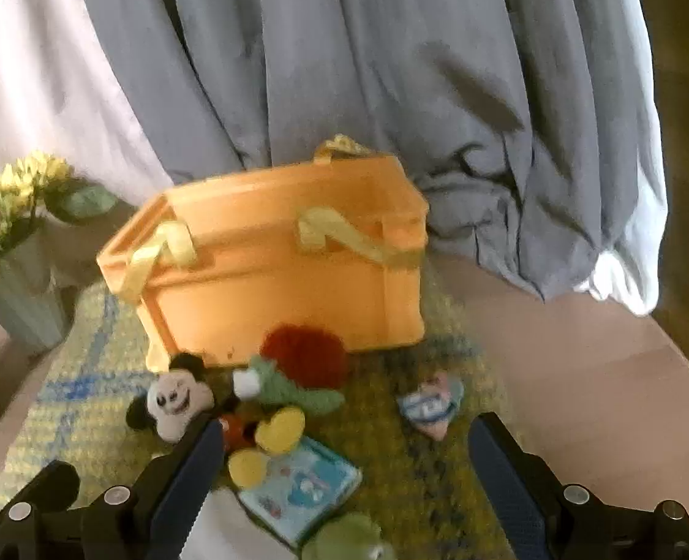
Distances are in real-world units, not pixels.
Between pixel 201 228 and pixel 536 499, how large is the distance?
0.462m

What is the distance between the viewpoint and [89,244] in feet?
1.764

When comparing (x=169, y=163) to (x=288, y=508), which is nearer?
(x=288, y=508)

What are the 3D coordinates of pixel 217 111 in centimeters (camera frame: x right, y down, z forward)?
(-16.3, -22.2, 43.7)

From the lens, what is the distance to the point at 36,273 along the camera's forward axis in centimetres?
37.6

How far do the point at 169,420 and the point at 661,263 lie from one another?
0.542m

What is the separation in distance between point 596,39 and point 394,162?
0.899 ft

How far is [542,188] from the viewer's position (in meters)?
0.394

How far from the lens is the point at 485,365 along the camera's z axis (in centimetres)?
32.8

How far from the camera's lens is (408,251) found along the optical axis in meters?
0.299

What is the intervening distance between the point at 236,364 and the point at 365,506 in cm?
18.7

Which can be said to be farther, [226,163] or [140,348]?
[226,163]

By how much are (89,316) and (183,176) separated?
250 mm

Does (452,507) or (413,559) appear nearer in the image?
(413,559)

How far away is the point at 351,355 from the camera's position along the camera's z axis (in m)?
0.355

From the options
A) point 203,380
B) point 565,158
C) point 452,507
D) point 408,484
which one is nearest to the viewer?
point 452,507

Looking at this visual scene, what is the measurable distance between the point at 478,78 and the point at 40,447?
615 mm

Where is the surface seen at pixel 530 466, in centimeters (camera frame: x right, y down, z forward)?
(4.5, 4.4, 7.5)

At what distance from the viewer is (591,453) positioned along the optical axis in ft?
0.769

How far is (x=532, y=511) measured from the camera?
0.062m

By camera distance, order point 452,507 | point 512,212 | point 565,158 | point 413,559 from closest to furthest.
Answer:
point 413,559 → point 452,507 → point 565,158 → point 512,212

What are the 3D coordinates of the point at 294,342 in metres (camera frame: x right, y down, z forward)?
(-0.038, 0.048, 0.287)

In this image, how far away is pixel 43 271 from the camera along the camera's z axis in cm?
38.8
